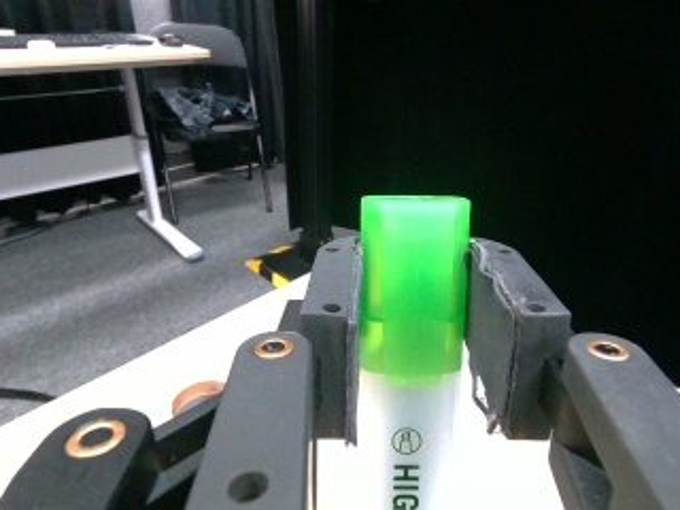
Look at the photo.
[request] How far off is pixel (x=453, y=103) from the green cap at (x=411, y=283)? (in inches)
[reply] 45.3 inches.
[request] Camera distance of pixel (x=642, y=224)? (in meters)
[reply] 0.921 meters.
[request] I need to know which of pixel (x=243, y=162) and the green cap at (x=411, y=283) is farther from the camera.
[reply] Pixel (x=243, y=162).
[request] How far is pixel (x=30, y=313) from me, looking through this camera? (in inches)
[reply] 61.1 inches.
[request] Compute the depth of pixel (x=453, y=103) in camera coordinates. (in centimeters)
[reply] 114.5 centimeters.
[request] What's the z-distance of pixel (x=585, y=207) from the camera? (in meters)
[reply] 0.993 meters.
